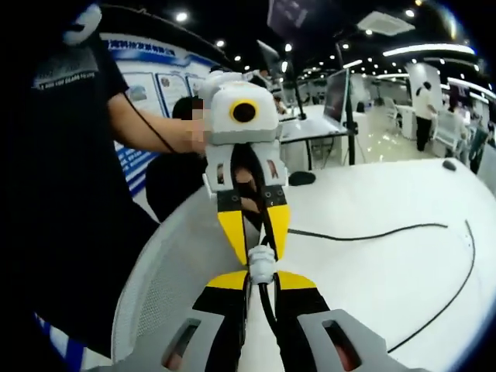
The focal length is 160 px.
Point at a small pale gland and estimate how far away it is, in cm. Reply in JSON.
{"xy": [263, 263], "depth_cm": 11.3}
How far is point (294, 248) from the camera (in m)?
0.34
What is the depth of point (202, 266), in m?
0.28
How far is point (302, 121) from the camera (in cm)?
83.3
